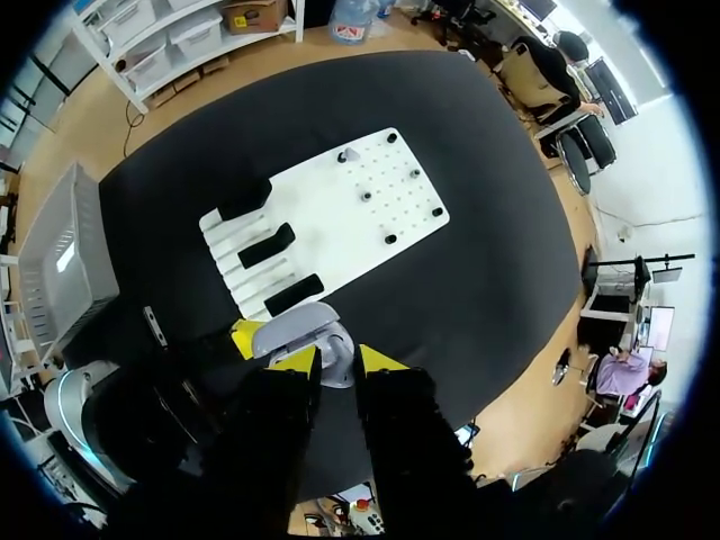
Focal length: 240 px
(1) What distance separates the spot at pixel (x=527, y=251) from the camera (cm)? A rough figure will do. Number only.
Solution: 34
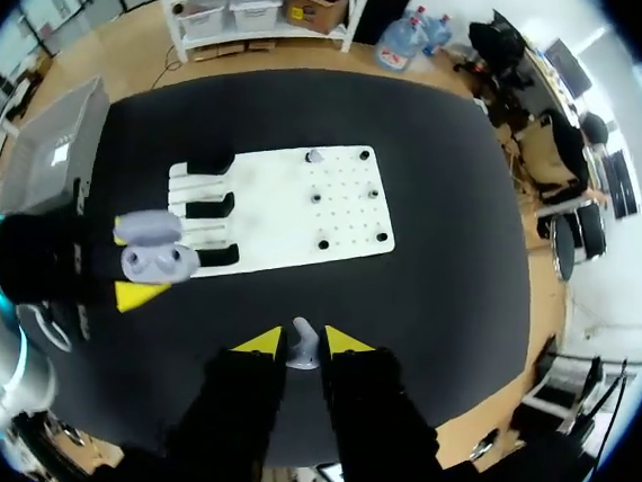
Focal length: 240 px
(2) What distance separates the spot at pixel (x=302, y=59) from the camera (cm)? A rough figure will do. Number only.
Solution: 126
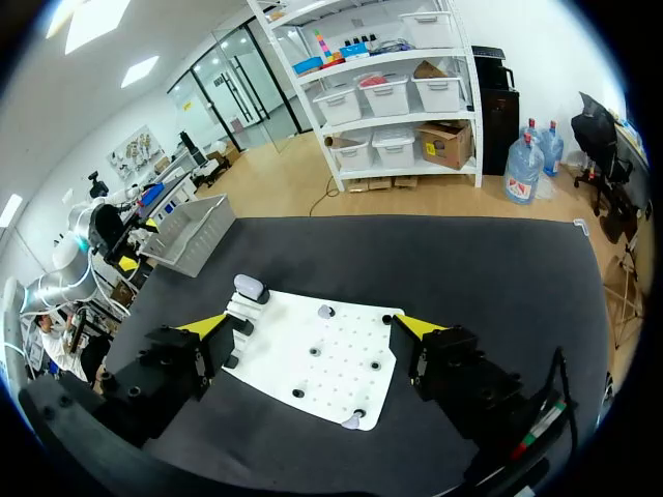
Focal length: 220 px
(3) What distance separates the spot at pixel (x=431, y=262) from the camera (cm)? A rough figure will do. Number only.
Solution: 29
